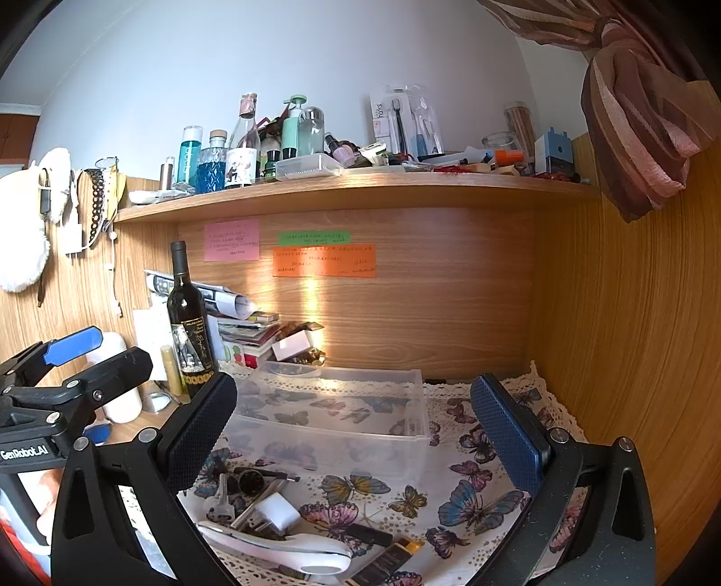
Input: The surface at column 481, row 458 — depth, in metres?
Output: 0.295 m
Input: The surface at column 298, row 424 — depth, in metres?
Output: 0.387 m
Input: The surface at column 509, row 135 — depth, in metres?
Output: 0.345 m
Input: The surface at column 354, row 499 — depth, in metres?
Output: 0.249 m
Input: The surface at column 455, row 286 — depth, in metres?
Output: 0.499 m
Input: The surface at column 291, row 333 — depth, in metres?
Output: 0.501 m
